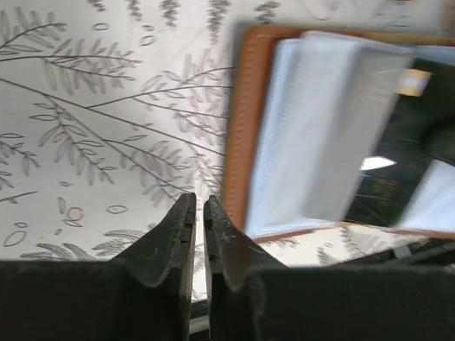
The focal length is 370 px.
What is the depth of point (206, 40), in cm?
14.1
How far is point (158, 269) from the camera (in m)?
0.074
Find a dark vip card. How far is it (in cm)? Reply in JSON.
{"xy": [388, 185], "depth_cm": 18.0}
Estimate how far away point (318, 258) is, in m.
0.214
